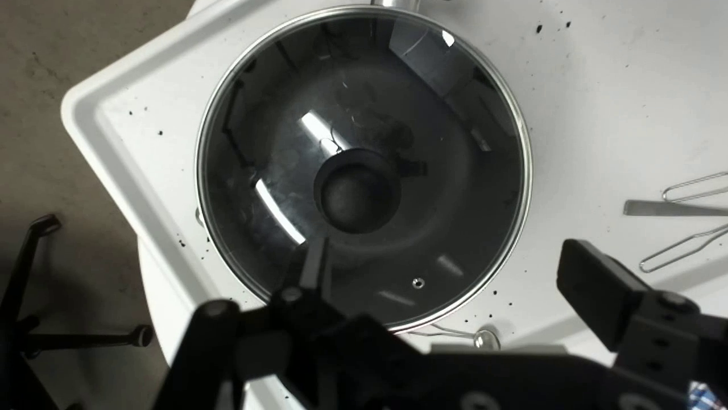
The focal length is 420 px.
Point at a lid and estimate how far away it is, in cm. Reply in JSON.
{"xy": [362, 151], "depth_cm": 27.1}
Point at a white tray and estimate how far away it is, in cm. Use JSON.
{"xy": [617, 78], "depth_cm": 38.5}
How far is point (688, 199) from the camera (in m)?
0.405
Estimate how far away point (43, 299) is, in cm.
137.9
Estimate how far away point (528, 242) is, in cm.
42.8
